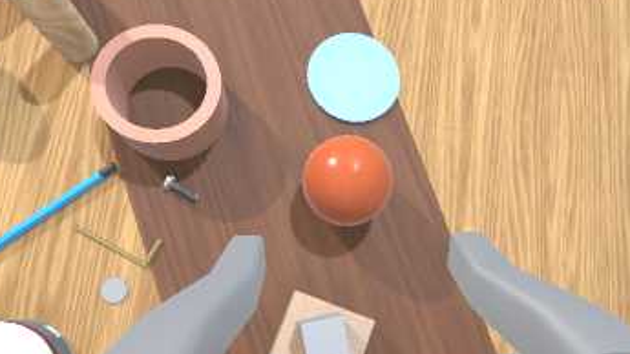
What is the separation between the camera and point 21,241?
1.127ft

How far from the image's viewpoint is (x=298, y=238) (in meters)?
0.365

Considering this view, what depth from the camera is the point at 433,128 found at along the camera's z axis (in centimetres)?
40.4

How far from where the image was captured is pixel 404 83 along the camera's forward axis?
41.2cm

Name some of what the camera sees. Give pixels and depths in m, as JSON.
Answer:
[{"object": "pencil", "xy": [41, 214], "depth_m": 0.343}, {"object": "coin", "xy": [114, 289], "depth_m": 0.339}, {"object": "hex key", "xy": [117, 247], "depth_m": 0.347}, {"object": "bolt", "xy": [178, 187], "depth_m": 0.358}, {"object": "block", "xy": [325, 340], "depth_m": 0.285}, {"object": "coaster", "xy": [353, 77], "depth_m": 0.403}]

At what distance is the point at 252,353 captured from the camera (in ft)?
1.108

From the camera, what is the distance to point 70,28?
1.139ft

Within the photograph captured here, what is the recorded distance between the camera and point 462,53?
1.399ft

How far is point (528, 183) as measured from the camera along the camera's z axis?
400 mm
